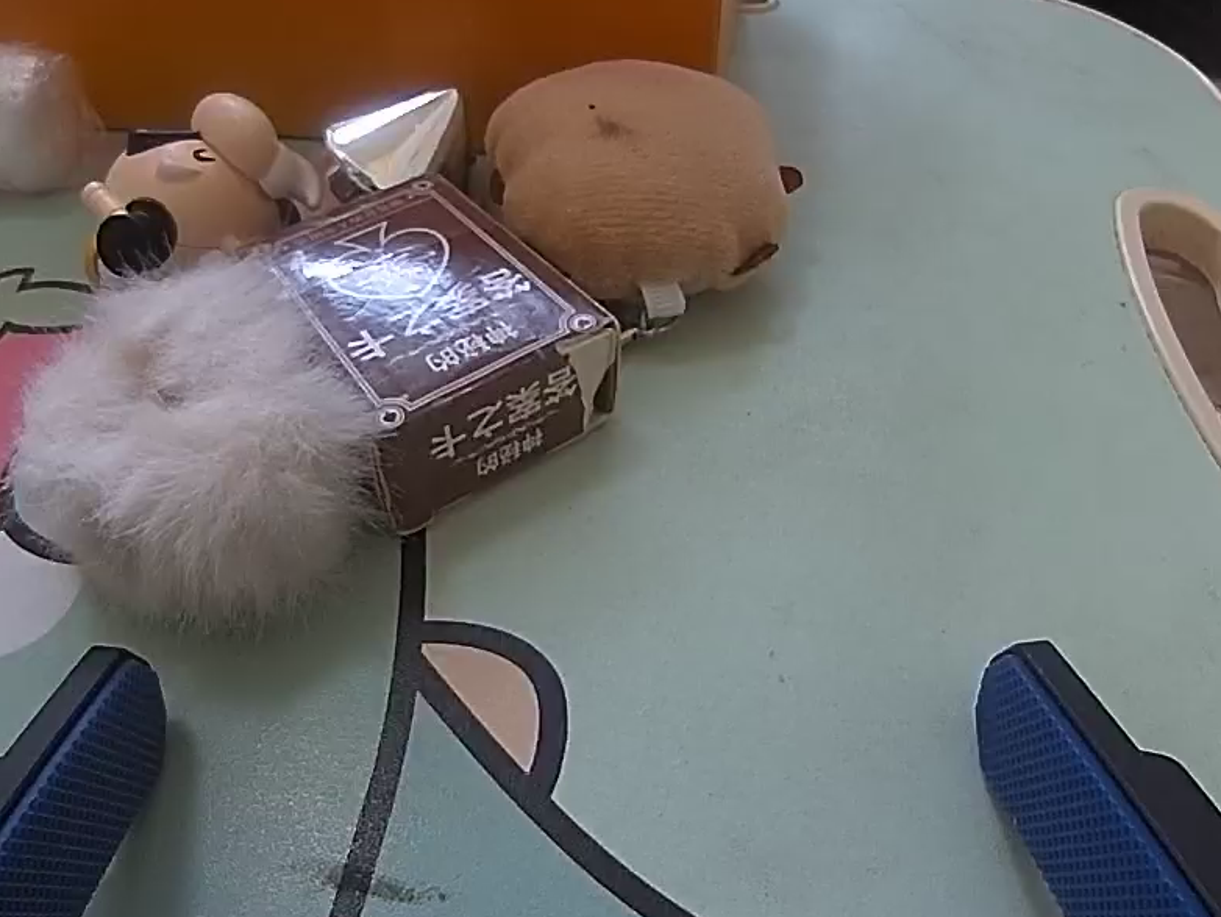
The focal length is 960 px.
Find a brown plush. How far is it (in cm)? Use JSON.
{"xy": [634, 167], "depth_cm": 15.3}
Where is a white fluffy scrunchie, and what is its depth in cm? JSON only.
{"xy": [191, 464], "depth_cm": 10.8}
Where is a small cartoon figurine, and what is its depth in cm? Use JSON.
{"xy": [191, 197], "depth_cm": 14.9}
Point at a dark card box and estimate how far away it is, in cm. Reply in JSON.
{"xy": [453, 341], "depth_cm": 13.2}
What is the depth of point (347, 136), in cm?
17.3
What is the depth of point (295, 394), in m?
0.115
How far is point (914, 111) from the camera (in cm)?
22.8
